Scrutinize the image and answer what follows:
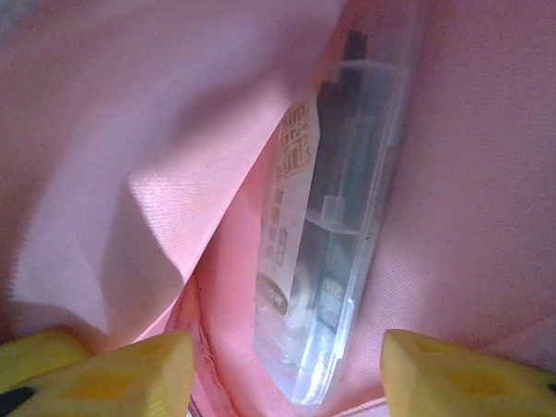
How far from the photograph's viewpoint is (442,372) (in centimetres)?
6.7

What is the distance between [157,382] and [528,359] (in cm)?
7.1

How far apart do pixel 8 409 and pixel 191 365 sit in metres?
0.038

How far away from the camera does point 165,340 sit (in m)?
0.083

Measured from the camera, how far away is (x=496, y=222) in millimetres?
75

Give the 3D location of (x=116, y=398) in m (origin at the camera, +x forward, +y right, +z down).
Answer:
(0.061, -0.028, 0.033)

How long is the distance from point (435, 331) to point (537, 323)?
0.022m

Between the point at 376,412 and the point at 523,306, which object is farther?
the point at 376,412

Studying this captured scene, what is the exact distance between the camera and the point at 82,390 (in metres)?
0.065

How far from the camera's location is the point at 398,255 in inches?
3.61

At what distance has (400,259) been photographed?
0.091 metres

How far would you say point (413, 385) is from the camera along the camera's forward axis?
69 millimetres

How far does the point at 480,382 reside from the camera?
0.067 metres

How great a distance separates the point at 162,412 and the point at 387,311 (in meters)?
0.059

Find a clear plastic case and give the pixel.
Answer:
(332, 239)

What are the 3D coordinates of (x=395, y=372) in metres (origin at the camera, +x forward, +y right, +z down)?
(0.079, 0.026, 0.036)

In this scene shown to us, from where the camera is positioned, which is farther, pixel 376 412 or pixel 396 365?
pixel 376 412
